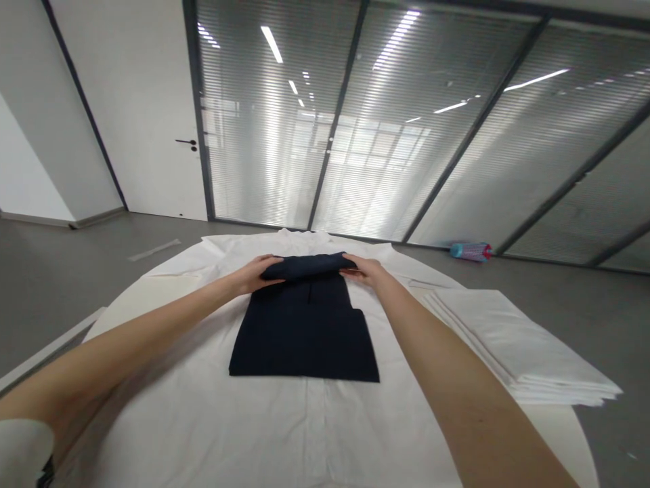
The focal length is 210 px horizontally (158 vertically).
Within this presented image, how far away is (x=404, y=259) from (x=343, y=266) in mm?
286

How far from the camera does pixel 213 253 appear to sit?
543 mm

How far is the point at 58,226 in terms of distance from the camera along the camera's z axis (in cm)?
175.3

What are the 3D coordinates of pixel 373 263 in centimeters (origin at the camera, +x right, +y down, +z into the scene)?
(9.8, 5.5, 46.1)

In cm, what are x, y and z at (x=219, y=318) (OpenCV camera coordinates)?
(-18.6, 17.3, 35.9)

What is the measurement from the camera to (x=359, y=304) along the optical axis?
1.537ft

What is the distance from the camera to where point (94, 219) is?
1.93m

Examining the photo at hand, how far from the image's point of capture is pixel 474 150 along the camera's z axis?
3.00 metres

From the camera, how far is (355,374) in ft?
1.06

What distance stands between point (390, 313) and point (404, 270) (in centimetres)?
31.8

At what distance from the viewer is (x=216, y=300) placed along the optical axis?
328mm

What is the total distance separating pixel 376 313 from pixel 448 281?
31.5 cm

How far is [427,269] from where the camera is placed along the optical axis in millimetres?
688

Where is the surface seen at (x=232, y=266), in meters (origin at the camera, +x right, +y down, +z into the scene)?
(-0.231, 0.074, 0.512)

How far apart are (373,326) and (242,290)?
259mm

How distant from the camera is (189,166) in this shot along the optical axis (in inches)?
73.10
